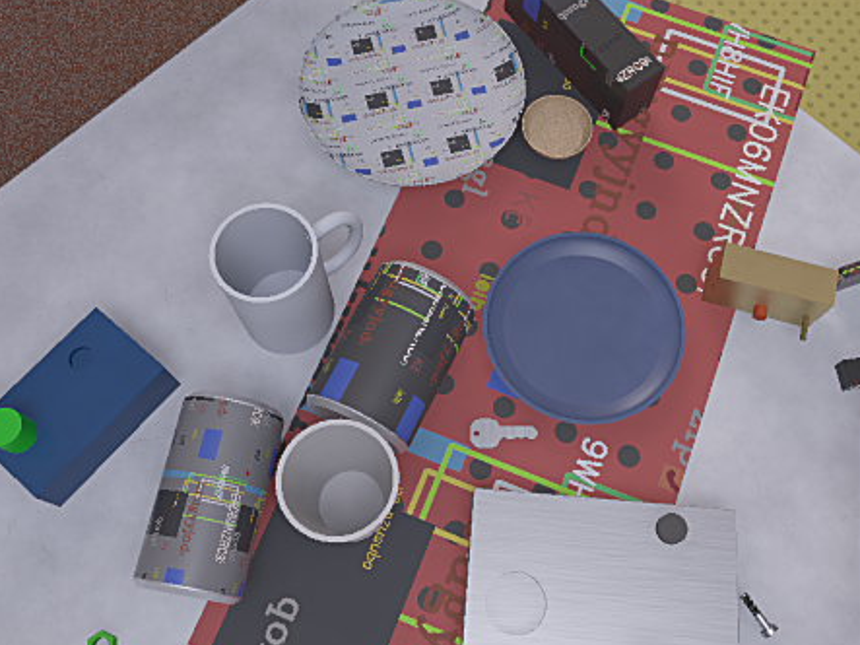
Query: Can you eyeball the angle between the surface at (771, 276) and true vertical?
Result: 90 deg
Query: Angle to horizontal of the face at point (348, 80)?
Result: 0 deg
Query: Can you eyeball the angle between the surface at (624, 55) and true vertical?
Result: 90 deg
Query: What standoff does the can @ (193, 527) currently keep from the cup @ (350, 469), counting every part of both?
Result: 23 millimetres
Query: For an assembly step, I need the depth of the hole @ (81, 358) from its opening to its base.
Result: 5 millimetres
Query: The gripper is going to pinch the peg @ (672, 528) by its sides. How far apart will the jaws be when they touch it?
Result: 19 millimetres
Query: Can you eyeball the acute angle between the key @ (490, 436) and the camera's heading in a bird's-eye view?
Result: 90 deg
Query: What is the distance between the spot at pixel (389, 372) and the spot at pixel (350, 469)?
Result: 85 millimetres
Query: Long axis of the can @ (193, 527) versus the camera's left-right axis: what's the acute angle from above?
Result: 79 deg
